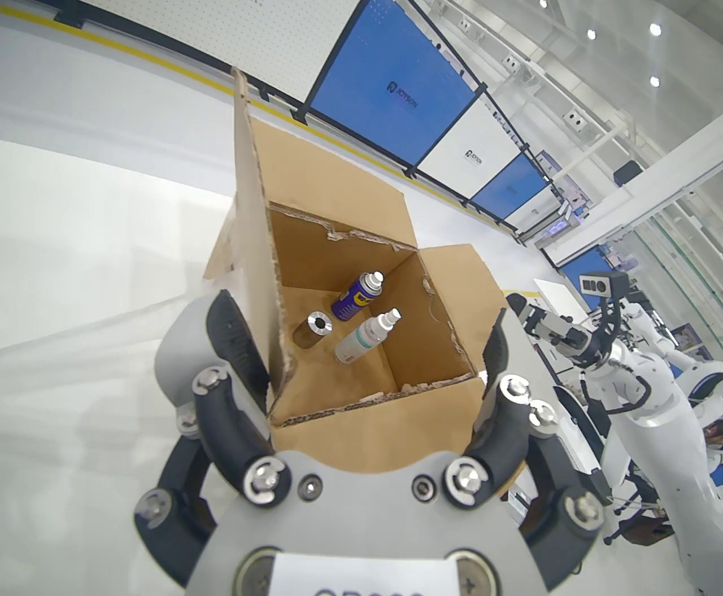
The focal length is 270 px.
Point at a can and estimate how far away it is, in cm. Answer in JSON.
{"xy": [357, 295], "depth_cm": 42.7}
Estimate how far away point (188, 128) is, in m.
1.430
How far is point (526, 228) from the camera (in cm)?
498.3
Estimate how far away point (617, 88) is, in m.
4.087
